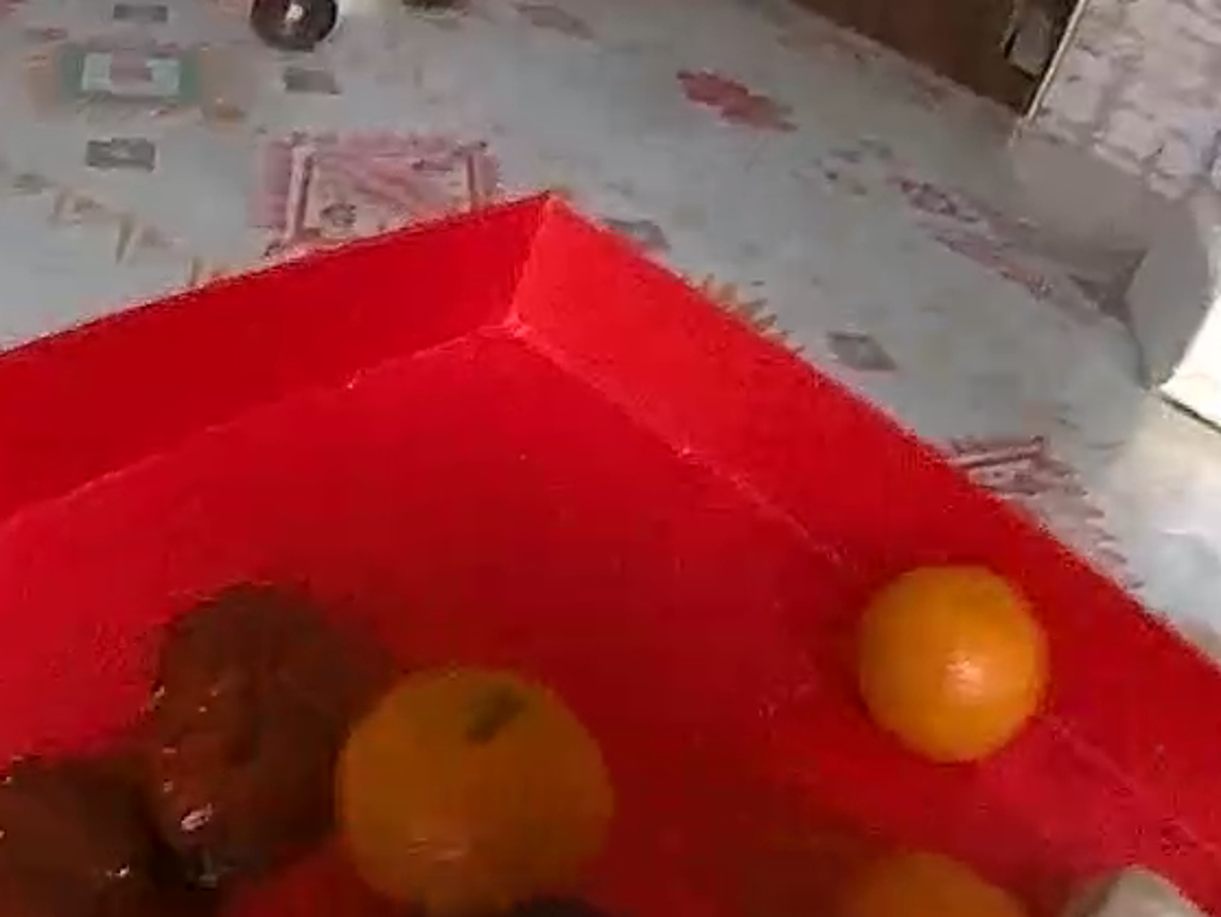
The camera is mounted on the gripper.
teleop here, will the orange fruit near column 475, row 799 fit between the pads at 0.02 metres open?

no

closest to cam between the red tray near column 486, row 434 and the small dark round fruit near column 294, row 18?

It looks like the red tray is nearer.

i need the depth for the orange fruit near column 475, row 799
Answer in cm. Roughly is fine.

Looks like 16 centimetres.

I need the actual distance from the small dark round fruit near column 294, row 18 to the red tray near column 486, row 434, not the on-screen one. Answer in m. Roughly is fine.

Roughly 0.21 metres in a straight line.

